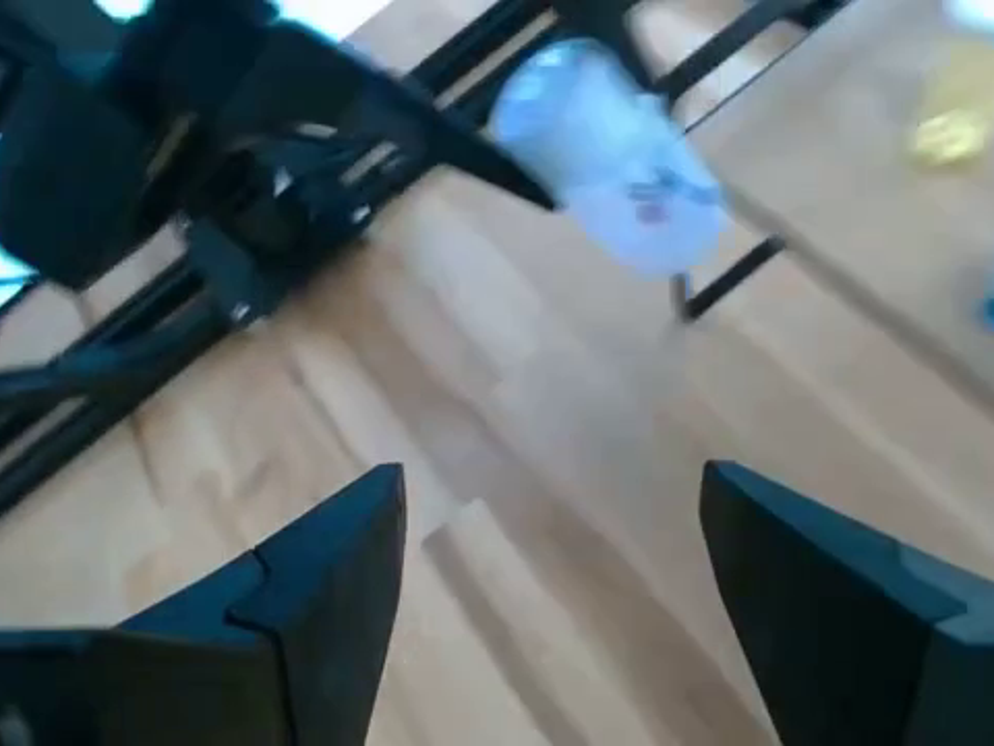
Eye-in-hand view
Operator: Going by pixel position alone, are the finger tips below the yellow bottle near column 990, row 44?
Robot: Yes.
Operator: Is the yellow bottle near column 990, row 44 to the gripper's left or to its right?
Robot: From what I can see, right.
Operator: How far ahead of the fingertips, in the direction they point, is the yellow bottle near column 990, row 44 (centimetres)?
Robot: 10.7 cm more.
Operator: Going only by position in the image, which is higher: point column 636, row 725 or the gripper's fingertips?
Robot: In the image, the gripper's fingertips appear higher than point column 636, row 725.
